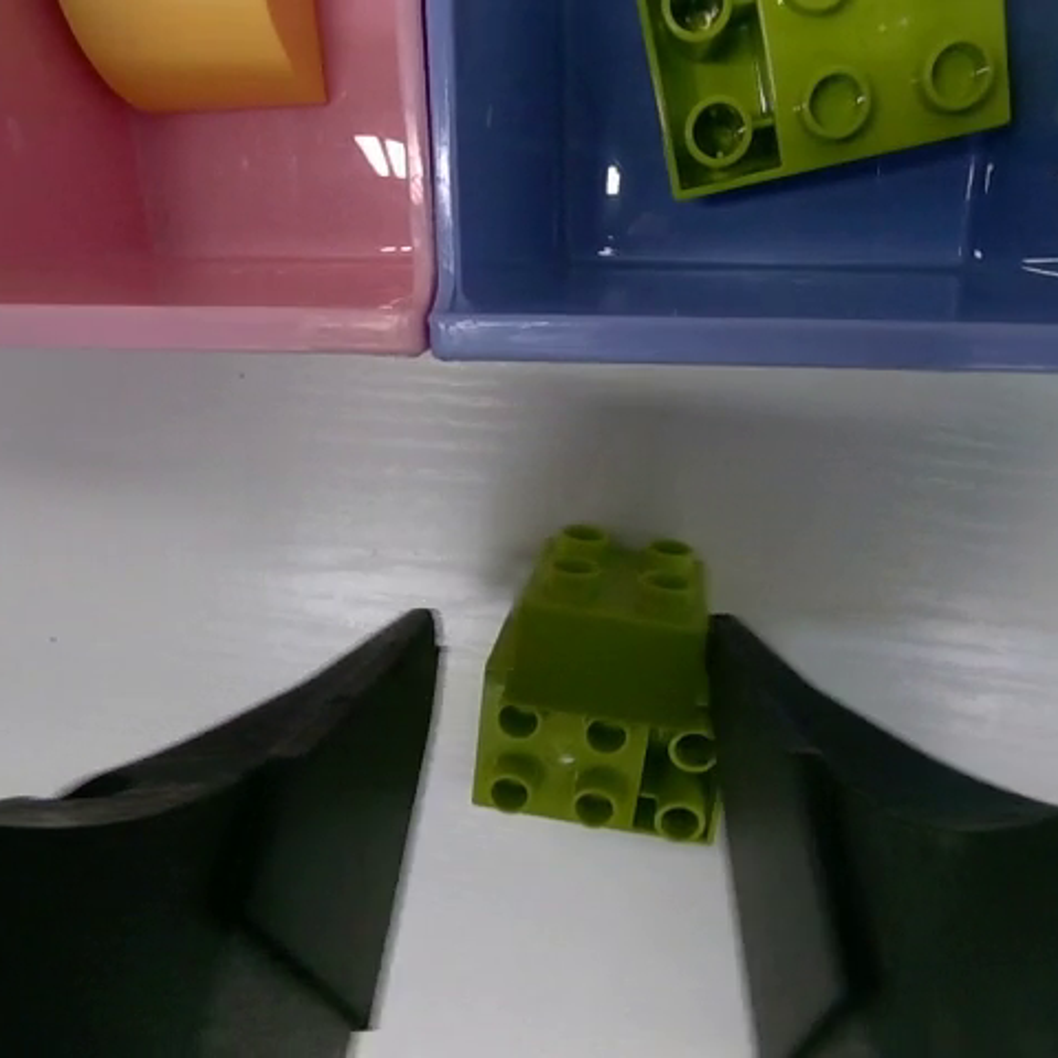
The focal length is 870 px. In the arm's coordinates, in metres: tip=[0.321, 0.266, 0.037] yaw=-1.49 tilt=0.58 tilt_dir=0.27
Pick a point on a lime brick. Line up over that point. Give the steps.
Lime brick: pixel (594, 684)
Where the gripper would land: (569, 633)
Gap right in the image ≈ 0.005 m
Gap up in the image ≈ -0.006 m
Image right, in the arm's axes = (cos(yaw), sin(yaw)) = (cos(-1.49), sin(-1.49)) = (0.081, -0.997)
Image up, in the arm's axes = (-sin(yaw), cos(yaw)) = (0.997, 0.081)
Move = gap right * image right + gap up * image up = 0.005 * (0.081, -0.997) + (-0.006) * (0.997, 0.081) = (-0.006, -0.005) m
Target = tip + move = (0.321, 0.266) + (-0.006, -0.005) = (0.315, 0.261) m
Length of the move = sqrt((-0.006)^2 + (-0.005)^2) = 0.008 m
Lined up already (within 0.02 m)? 0.008 < 0.02, so yes
